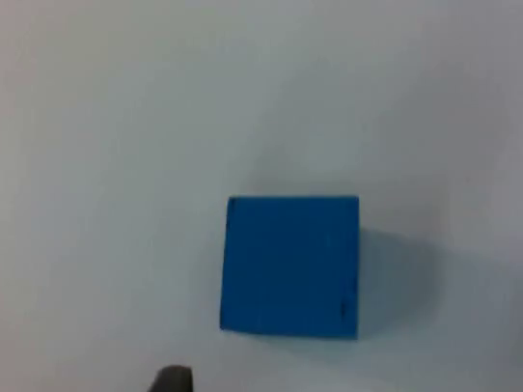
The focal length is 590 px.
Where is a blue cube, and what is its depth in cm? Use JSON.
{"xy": [290, 267], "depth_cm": 22.1}
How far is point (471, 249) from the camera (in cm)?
25.7
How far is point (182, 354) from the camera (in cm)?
28.0
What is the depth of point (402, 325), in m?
0.257
